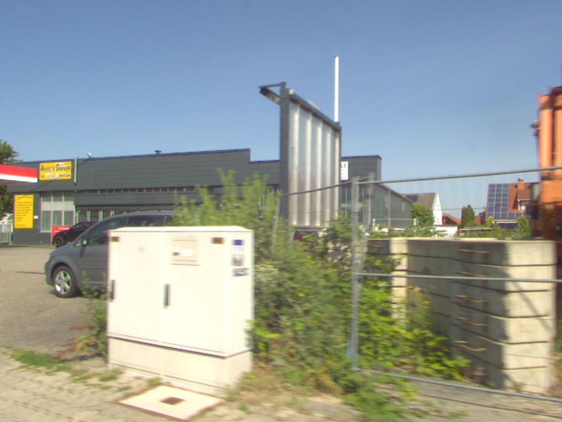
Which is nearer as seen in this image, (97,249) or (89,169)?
(97,249)

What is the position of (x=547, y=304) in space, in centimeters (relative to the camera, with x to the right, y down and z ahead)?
(256, 86, 460)

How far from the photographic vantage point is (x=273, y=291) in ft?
15.8

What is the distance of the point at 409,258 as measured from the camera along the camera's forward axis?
23.2ft

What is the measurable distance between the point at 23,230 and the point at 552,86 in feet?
130

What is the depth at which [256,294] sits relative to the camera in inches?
205

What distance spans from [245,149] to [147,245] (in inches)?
1032

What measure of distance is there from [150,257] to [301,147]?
6575 mm

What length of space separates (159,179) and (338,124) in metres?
22.1

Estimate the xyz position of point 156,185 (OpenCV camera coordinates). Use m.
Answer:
(-8.47, -1.65, 33.16)

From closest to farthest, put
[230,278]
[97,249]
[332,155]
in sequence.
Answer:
[230,278] → [97,249] → [332,155]

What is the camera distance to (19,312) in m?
7.97

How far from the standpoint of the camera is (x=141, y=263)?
4.84 metres

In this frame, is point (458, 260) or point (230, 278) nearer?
point (230, 278)

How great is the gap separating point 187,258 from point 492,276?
9.84ft

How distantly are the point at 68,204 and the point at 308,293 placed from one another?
113 ft

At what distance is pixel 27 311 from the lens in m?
8.04

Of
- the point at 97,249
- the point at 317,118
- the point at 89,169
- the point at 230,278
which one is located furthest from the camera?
the point at 89,169

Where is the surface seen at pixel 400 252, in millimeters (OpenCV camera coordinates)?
(1791, 601, 7262)

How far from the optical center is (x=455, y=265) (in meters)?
5.51

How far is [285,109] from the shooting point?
9.96 m

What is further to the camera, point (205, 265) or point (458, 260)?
point (458, 260)

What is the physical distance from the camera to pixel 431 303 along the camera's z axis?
6.40m
